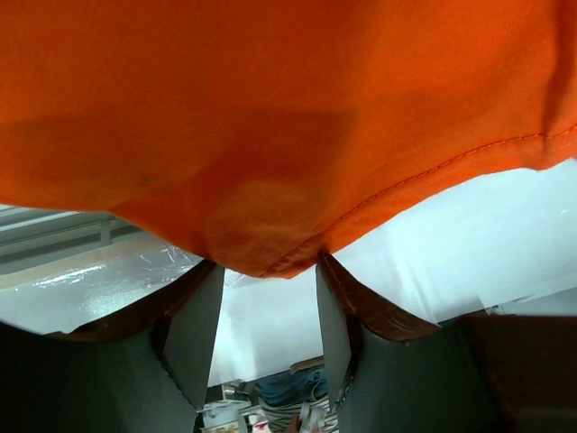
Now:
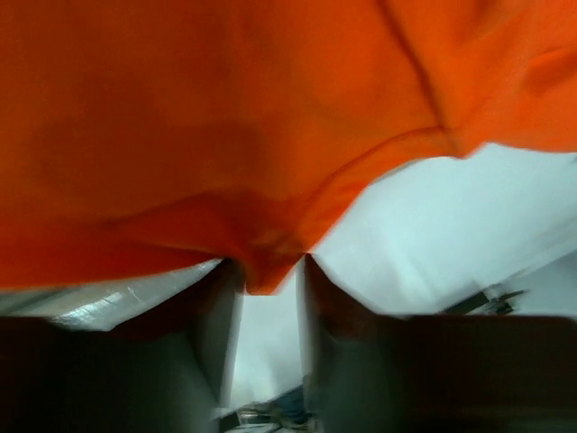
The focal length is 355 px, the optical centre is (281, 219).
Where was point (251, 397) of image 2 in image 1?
[234, 374]
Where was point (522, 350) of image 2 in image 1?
on the gripper
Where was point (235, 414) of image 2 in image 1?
[214, 388]
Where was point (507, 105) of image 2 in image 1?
out of view
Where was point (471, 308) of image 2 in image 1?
hidden
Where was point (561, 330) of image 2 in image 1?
on the gripper
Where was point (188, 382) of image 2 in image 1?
on the gripper
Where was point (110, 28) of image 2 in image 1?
out of view
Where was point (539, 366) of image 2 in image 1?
on the gripper
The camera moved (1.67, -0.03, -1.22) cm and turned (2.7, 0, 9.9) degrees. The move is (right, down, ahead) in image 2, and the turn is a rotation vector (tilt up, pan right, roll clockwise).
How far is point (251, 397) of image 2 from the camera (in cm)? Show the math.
Match in image 1: (234, 374)
Lens distortion: small
Corrected for the turn = (234, 374) rotated by (-2.7, 0, -9.9) degrees = (262, 400)
Disparity in x = 262 - 251 = 11 px
Pixels from centre = 262 - 281 = -19 px
Depth = (focal length × move right - pixels from centre × move ahead) / disparity = (355 × 1.67 - (-19) × (-1.22)) / 11 = (592.85 - 23.18) / 11 = 569.67 / 11 = 51.8 cm
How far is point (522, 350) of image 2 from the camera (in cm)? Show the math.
Match in image 1: it moves with the camera, so can't triangulate
Depth by eye ≈ 3.2 cm
